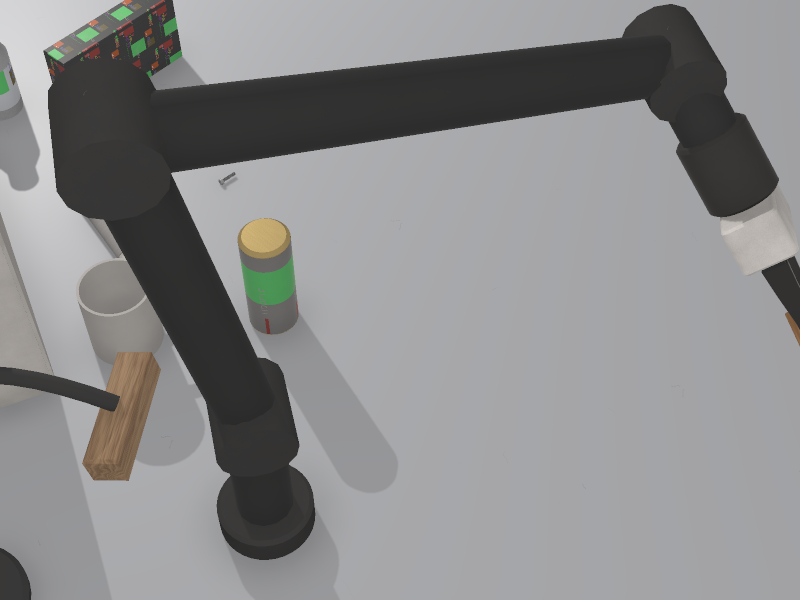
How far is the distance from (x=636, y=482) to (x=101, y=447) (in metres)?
0.598

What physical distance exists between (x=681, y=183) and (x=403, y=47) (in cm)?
40.6

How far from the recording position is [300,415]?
1282 mm

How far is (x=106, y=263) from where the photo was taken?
4.260 feet

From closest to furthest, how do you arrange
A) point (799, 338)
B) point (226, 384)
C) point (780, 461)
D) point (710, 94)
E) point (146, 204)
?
point (146, 204) < point (226, 384) < point (710, 94) < point (799, 338) < point (780, 461)

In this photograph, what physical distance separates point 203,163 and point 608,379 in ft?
2.043

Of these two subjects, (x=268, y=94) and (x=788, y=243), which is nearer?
(x=268, y=94)

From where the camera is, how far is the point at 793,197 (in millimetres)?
1470

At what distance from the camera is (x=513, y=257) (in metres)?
1.413

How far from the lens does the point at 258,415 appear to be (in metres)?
1.029

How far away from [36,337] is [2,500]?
16.1cm

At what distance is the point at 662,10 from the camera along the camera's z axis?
1088mm

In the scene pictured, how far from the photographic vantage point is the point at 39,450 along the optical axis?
1.256m

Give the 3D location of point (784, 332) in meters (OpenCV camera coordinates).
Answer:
(0.411, 0.035, 1.348)

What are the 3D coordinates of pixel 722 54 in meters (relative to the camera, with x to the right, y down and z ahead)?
(0.416, -0.316, 1.625)

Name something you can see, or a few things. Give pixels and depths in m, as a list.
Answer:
- mug (114, 296): 1.341 m

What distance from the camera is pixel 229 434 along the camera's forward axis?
1.026 m

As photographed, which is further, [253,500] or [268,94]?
[253,500]
